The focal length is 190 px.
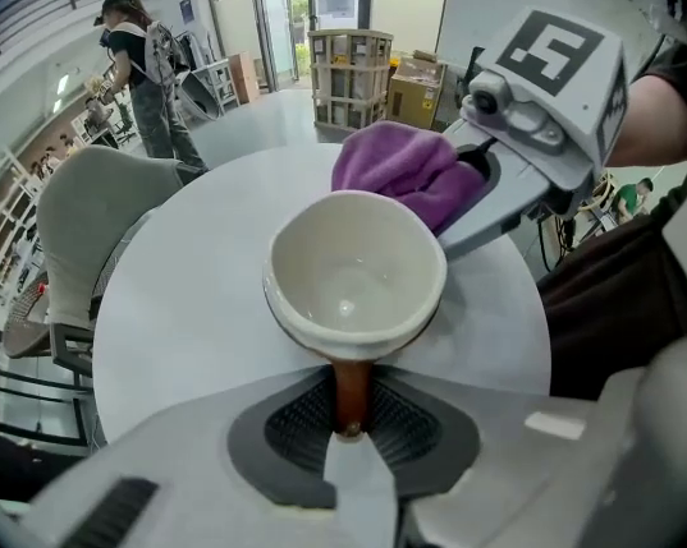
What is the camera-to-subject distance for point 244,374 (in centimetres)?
12.6

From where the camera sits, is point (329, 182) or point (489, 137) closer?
point (489, 137)

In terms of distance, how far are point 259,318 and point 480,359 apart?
7.47 inches

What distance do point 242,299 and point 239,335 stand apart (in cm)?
3.1

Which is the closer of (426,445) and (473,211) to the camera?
(426,445)

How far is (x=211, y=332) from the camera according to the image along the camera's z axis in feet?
0.456

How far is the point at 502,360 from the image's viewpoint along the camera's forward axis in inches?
5.31

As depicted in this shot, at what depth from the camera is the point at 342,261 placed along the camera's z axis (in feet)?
0.420

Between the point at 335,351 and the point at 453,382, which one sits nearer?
the point at 335,351

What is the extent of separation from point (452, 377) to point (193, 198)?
350mm

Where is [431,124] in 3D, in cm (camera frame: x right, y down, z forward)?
(92.7, -158.0, 162.5)

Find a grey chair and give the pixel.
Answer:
(81, 243)

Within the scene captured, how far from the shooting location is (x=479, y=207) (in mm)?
110

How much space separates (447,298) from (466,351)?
50mm

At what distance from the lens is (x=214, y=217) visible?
0.196 m

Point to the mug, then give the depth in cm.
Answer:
(355,270), 12.8 cm

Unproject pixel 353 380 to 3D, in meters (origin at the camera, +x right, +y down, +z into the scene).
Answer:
(0.005, 0.052, 0.088)

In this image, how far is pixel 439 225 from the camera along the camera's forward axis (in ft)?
0.402

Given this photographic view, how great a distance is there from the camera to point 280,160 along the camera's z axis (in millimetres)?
247
